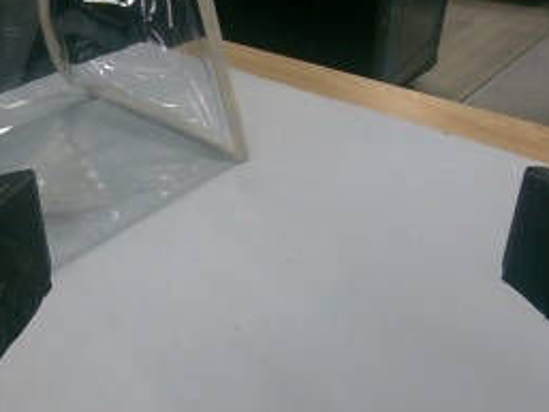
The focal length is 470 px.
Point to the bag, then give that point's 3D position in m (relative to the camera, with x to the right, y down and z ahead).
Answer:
(114, 77), at (-0.145, -0.116, 0.406)

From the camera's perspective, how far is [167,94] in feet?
1.246

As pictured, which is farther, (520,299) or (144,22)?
(144,22)

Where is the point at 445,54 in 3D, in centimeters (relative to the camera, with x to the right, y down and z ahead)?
(84.4, -75.5, 234.3)

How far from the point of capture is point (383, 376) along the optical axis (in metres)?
0.220

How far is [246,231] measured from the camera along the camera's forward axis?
0.298 meters

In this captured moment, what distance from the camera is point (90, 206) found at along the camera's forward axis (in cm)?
31.8

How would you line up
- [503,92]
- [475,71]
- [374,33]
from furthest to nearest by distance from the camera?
[475,71], [503,92], [374,33]

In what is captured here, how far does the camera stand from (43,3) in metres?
0.383

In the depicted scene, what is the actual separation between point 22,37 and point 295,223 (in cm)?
30.0

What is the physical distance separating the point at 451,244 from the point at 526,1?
333.6cm

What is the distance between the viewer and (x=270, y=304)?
0.832ft

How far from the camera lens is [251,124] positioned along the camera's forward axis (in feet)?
1.333

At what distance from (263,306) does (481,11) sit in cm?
312.5

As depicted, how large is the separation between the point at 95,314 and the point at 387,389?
154 mm

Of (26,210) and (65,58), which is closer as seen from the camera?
(26,210)

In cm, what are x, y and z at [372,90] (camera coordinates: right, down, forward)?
(10.4, -12.3, 50.0)

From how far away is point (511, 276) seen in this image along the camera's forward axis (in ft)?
0.311
